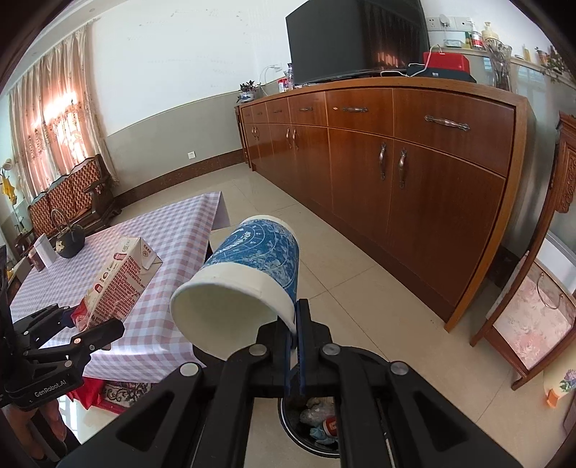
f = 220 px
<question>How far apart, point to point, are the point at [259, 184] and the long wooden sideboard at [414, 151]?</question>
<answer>1.59m</answer>
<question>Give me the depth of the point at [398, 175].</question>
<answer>0.64m</answer>
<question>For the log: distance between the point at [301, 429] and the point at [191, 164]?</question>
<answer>2.86m</answer>
